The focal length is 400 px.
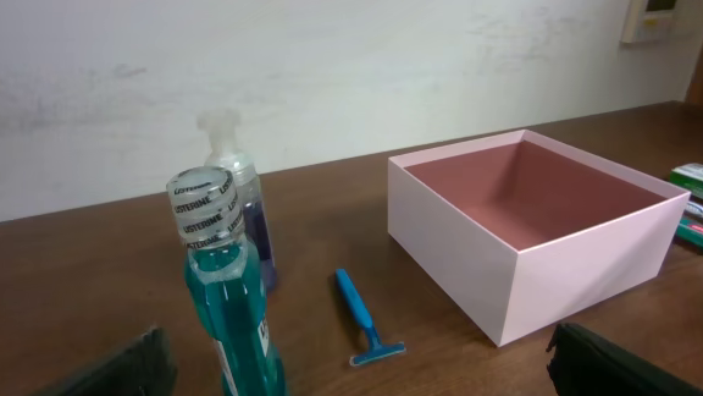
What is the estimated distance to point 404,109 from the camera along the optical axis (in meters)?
0.671

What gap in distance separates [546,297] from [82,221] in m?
0.543

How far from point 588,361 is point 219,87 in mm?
569

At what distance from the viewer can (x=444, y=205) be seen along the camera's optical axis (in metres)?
0.331

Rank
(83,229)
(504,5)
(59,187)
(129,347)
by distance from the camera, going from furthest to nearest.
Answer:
(504,5)
(59,187)
(83,229)
(129,347)

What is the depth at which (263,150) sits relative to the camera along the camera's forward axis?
62.2cm

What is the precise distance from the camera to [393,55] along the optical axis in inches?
24.47

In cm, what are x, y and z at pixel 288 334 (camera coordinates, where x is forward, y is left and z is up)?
(32.7, 5.2, -11.3)

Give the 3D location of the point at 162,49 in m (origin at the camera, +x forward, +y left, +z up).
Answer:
(0.520, 0.242, 0.191)

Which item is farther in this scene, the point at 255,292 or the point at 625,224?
the point at 625,224

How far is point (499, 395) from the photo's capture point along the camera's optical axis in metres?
0.269

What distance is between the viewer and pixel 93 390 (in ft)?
0.226

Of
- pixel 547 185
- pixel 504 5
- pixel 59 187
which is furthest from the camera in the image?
pixel 504 5

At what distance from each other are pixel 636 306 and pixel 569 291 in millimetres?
85

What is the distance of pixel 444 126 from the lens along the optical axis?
712mm

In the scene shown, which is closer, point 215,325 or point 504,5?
point 215,325

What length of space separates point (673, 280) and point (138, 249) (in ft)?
1.816

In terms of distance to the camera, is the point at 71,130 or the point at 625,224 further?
the point at 71,130

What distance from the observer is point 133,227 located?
49.7 centimetres

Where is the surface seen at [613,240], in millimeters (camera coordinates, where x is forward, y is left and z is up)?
(299, -204, -33)

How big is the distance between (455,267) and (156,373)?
0.924 ft

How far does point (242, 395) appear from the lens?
0.722ft

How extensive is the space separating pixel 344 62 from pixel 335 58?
0.017 m
